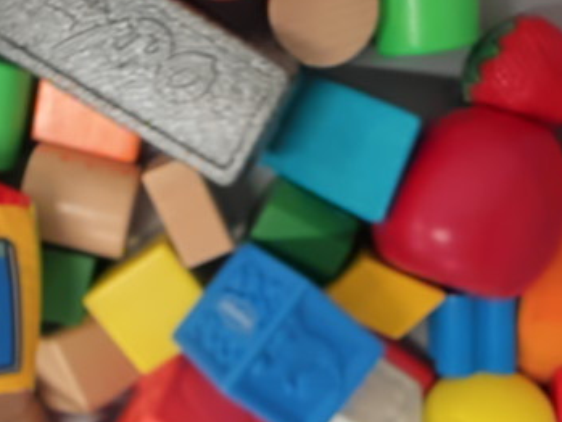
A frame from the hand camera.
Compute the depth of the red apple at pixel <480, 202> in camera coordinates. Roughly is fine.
It's roughly 12 inches from the lens.
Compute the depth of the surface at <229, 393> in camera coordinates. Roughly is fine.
It's roughly 12 inches from the lens.
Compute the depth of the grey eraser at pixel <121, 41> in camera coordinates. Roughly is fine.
It's roughly 12 inches from the lens.
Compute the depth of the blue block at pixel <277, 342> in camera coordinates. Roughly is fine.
It's roughly 12 inches from the lens.
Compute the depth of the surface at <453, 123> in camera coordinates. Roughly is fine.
It's roughly 13 inches from the lens.
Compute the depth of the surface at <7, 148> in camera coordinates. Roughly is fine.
It's roughly 13 inches from the lens.
